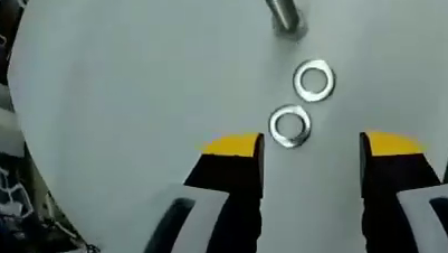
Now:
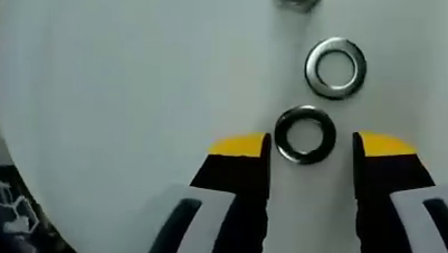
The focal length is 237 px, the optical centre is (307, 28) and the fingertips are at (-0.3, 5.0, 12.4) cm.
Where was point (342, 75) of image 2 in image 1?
[319, 86]
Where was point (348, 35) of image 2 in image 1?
[326, 57]
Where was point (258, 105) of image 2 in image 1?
[252, 108]
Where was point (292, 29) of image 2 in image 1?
[285, 53]
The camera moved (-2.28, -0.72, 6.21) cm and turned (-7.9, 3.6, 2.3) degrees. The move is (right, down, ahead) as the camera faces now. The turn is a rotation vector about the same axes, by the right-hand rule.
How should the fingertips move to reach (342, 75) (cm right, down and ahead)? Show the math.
In image 1: (319, 86)
Lens distortion: small
With the camera's turn undone = (319, 86) rotated by (7.9, -3.6, -2.3) degrees = (306, 52)
Disparity in x = 306 - 342 = -36 px
Pixels from centre = 306 - 307 = -1 px
Depth = (focal length * move right - pixels from centre * move ahead) / disparity = (237 * (-2.28) - (-1) * 6.21) / (-36) = (-540.36 - (-6.21)) / (-36) = -534.15 / (-36) = 14.8 cm
Right of the camera = (x - centre x) * depth / focal length = (342 - 307) * 14.8 / 237 = 2.2 cm
Down from the camera = (y - centre y) * depth / focal length = (75 - 28) * 14.8 / 237 = 2.9 cm
Offset = (right, down, depth) - fingertips = (2.2, 2.9, 14.8) - (-0.3, 5.0, 12.4) = (2.5, -2.1, 2.4) cm
Would the fingertips close on that exact spot? no
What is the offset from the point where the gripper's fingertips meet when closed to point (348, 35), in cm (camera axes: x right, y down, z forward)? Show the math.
In image 1: (326, 57)
Lens distortion: small
With the camera's turn undone = (326, 57) rotated by (7.9, -3.6, -2.3) degrees = (311, 24)
Disparity in x = 311 - 348 = -37 px
Pixels from centre = 311 - 307 = 4 px
Depth = (focal length * move right - pixels from centre * move ahead) / disparity = (237 * (-2.28) - 4 * 6.21) / (-37) = (-540.36 - 24.84) / (-37) = -565.2 / (-37) = 15.3 cm
Right of the camera = (x - centre x) * depth / focal length = (348 - 307) * 15.3 / 237 = 2.6 cm
Down from the camera = (y - centre y) * depth / focal length = (35 - 28) * 15.3 / 237 = 0.5 cm
Offset = (right, down, depth) - fingertips = (2.6, 0.5, 15.3) - (-0.3, 5.0, 12.4) = (2.9, -4.5, 2.9) cm
Would the fingertips close on that exact spot? no
